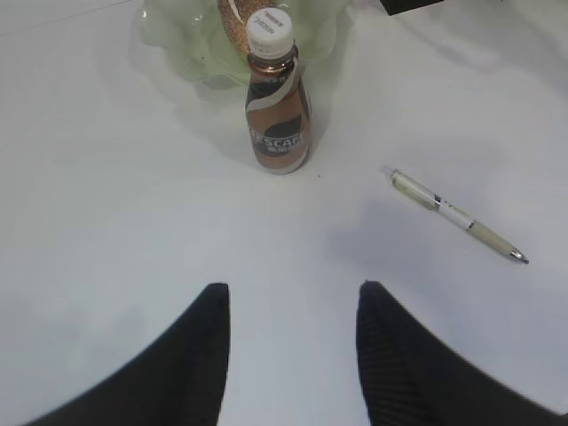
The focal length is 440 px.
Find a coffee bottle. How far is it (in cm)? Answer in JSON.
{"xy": [279, 114], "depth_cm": 34.4}
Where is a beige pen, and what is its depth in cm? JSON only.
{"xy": [405, 184], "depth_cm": 40.6}
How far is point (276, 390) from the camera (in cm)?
34.6
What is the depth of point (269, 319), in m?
0.368
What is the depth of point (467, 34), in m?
0.487
